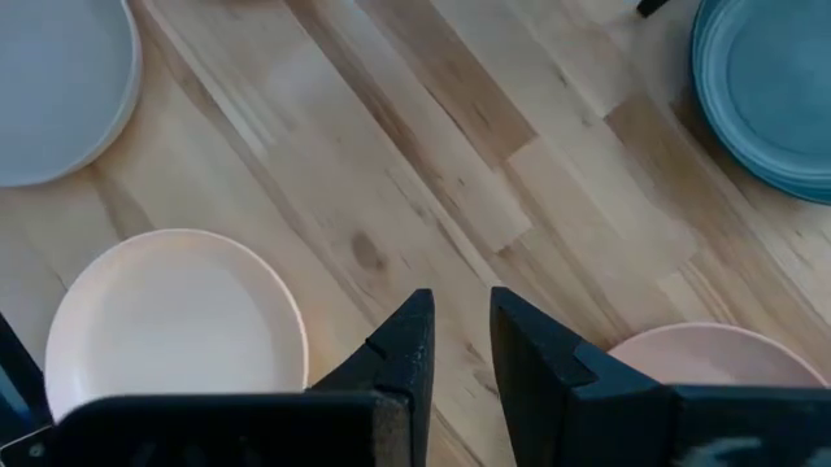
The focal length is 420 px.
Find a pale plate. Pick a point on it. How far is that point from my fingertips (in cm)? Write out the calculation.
Where the fingertips would meet: at (463, 305), depth ≈ 10.9 cm
Pale plate: at (177, 323), depth ≈ 31.2 cm
Forward = object depth - fingertip depth = 31.2 - 10.9 = 20.3 cm
Right of the fingertips ≈ -19.4 cm
Down from the fingertips ≈ 4.8 cm
Distance = √(forward² + right² + down²) = √(20.3² + (-19.4)² + 4.8²) = 28.5 cm
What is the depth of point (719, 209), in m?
0.302
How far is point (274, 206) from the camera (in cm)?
31.6
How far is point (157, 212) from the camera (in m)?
0.319
